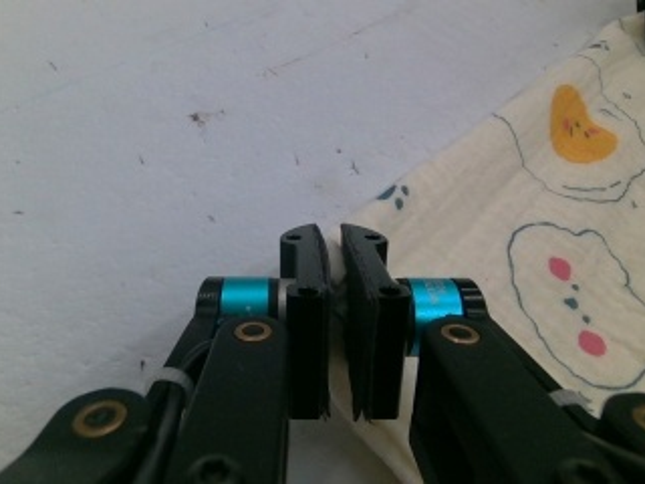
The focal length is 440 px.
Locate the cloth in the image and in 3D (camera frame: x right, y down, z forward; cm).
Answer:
[567, 230], at (8.5, -0.4, 16.0)

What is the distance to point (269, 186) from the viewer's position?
0.145m

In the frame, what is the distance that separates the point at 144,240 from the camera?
123mm

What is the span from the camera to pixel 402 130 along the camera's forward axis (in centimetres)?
17.6

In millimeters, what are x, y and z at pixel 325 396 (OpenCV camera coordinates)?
(0, 29, 82)

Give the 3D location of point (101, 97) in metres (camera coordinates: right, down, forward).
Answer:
(-0.079, -0.052, 0.150)

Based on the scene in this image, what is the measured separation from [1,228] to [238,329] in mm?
90

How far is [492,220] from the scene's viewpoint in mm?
146

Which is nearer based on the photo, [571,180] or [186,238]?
[186,238]

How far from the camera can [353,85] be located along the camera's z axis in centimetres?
18.5

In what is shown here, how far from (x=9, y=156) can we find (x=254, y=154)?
7.8 centimetres

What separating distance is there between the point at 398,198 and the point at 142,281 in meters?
0.077

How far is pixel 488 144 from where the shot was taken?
0.549 ft

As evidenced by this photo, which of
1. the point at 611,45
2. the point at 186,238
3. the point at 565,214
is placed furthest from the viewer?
the point at 611,45

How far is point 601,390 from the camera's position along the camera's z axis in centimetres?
12.0

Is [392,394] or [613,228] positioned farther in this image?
[613,228]

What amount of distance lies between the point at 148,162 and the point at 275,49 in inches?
3.25

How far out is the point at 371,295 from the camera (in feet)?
0.258
